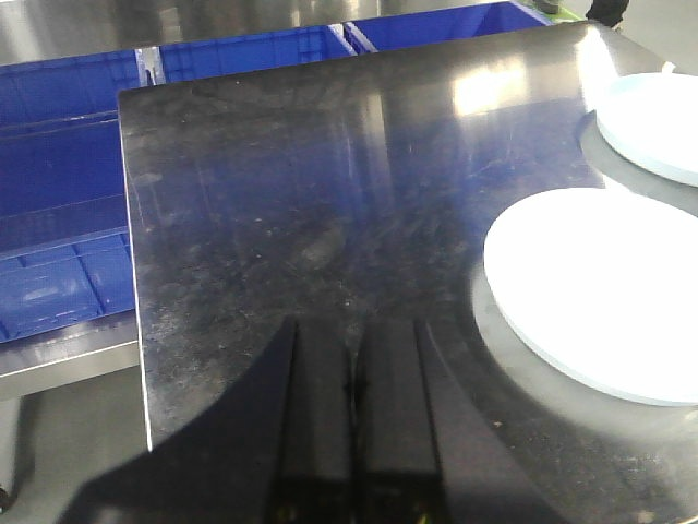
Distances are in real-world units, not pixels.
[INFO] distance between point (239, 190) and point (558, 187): 25.8 cm.
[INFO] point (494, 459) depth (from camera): 7.4 cm.
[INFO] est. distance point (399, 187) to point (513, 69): 25.1 cm.
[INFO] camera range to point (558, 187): 44.1 cm.
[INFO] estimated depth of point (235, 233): 39.9 cm.
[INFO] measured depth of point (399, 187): 43.9 cm.
